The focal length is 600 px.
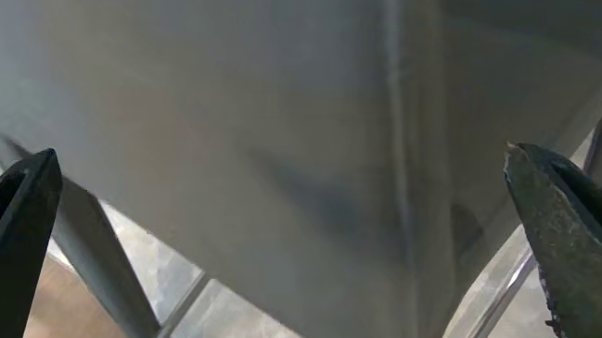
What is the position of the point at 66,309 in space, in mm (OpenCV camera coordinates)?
(-374, 224, 905)

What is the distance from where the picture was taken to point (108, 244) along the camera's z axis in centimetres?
61.6

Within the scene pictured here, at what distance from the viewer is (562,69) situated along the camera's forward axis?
0.306 m

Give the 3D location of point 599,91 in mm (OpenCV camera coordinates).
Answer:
(144, -38, 305)

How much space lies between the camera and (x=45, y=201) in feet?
0.379

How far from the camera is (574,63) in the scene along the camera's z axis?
0.308 meters

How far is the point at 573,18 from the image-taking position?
0.325m

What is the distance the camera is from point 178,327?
34.22 inches

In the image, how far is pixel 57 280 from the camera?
3.094ft

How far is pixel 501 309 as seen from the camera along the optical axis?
0.835m

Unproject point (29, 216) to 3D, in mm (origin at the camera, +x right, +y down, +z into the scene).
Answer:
(-51, 9, 106)

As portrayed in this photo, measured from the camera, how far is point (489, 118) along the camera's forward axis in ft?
0.944
